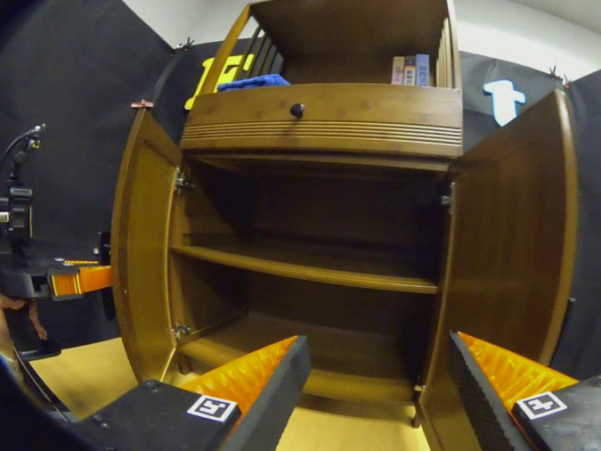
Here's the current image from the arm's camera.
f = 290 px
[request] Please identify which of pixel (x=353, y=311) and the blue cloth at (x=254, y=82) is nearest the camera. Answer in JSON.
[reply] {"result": "blue cloth at (x=254, y=82)"}
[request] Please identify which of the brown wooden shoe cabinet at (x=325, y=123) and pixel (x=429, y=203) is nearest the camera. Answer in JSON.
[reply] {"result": "brown wooden shoe cabinet at (x=325, y=123)"}
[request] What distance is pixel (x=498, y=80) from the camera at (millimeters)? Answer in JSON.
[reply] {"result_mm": 850}
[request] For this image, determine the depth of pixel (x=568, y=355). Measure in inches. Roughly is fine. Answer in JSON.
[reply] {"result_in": 24}
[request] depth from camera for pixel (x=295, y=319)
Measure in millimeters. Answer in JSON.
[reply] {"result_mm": 873}
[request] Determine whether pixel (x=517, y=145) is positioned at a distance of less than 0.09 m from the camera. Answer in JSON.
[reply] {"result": false}
